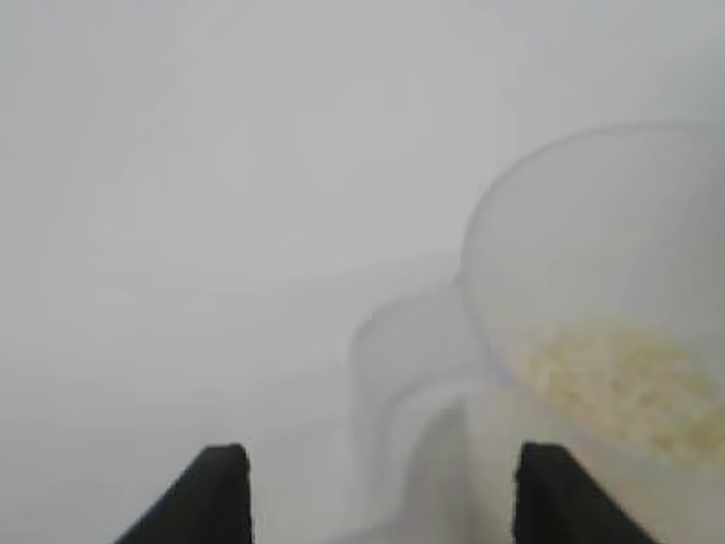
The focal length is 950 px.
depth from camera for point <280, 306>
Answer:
9.5 inches
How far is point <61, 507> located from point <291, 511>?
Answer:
1.9 inches
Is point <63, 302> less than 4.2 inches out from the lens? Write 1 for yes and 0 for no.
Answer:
0
